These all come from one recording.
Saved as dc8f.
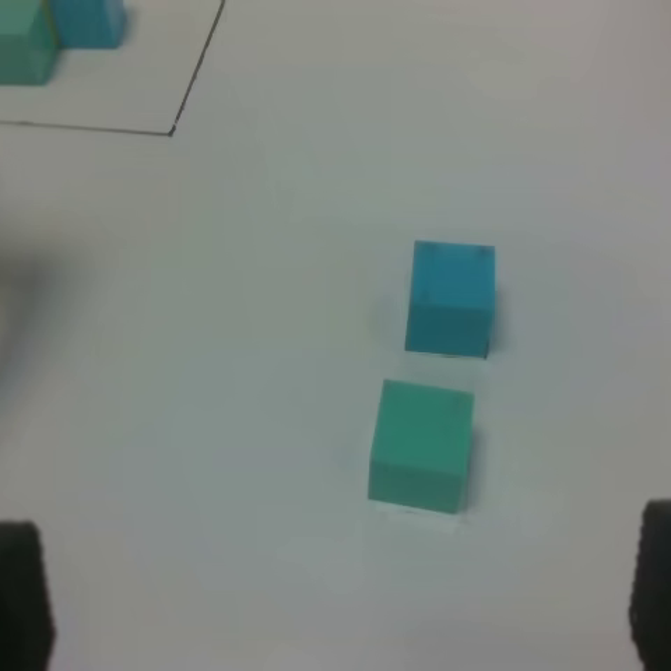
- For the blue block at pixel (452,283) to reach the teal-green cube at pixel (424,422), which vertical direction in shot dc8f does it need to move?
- down
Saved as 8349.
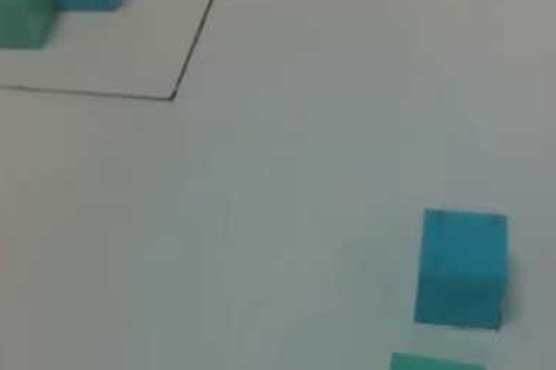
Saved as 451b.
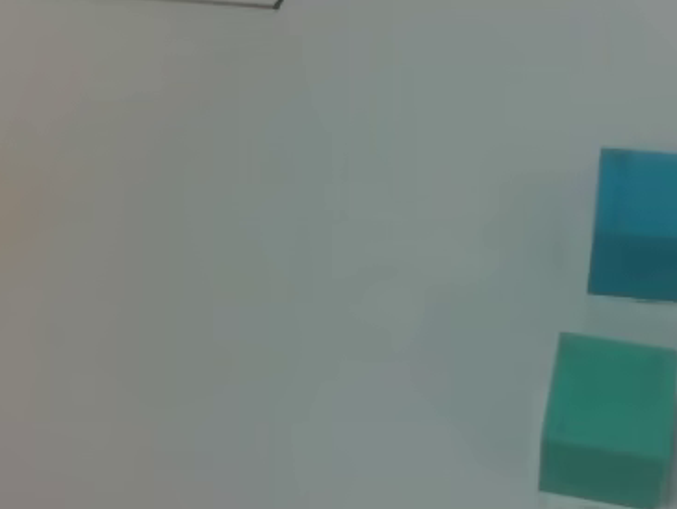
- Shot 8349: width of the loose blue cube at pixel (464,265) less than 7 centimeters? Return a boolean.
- true
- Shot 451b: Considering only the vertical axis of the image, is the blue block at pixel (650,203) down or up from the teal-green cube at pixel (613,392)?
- up
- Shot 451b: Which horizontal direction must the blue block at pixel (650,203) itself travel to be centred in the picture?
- left
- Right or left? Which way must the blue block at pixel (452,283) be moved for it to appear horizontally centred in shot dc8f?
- left
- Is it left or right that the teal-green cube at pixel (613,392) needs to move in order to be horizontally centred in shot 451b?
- left
